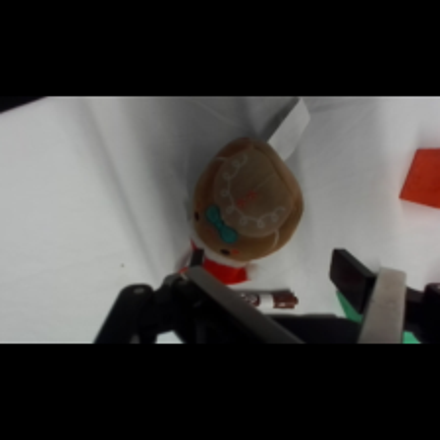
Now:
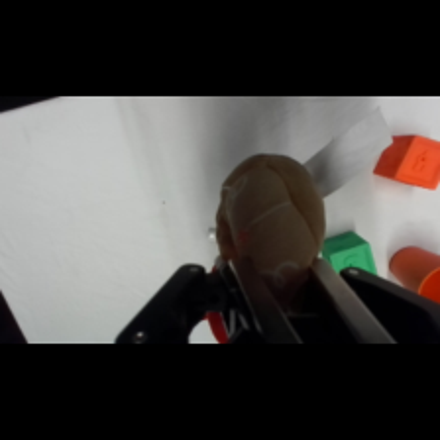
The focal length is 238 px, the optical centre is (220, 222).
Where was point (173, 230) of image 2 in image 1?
hidden
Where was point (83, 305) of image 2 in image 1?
out of view
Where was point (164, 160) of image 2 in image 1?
[115, 208]
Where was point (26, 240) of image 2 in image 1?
out of view
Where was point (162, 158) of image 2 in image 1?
[112, 205]
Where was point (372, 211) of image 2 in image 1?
[403, 246]
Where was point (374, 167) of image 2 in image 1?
[400, 191]
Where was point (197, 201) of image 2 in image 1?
[170, 258]
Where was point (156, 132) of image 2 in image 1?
[98, 171]
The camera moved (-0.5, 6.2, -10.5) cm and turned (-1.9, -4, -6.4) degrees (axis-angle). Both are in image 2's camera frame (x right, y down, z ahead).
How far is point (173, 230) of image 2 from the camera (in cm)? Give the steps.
Same point in image 1: hidden, so can't triangulate
Depth ≈ 40.2 cm
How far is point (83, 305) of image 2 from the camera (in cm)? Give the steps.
Same point in image 1: out of view, so can't triangulate
Depth ≈ 45.8 cm
